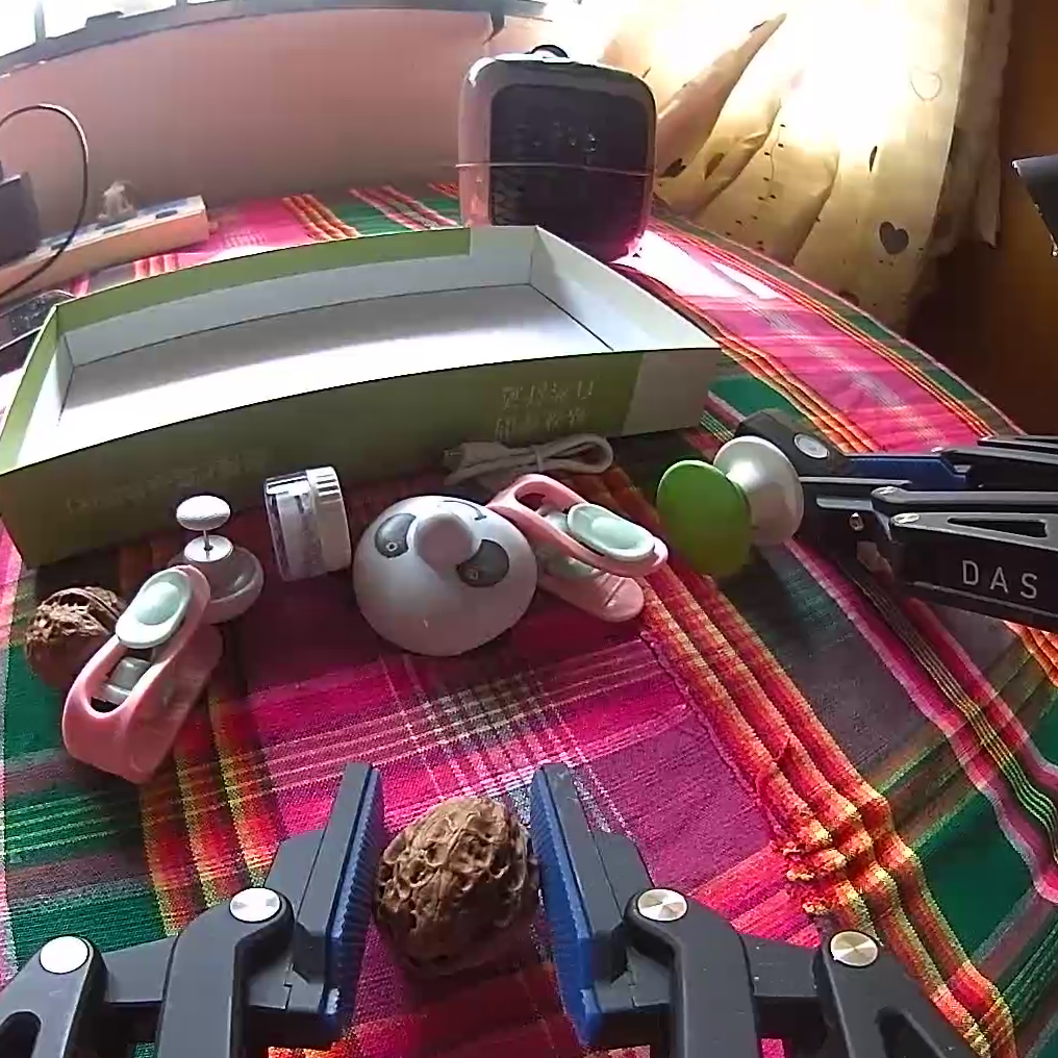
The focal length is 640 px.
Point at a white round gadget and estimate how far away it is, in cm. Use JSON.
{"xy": [439, 575], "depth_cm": 14.6}
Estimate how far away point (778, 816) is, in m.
0.126
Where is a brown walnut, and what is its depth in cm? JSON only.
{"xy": [454, 893], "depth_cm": 9.1}
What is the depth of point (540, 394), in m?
0.188
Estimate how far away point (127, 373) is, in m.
0.240
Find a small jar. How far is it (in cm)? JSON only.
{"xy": [304, 524], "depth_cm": 15.0}
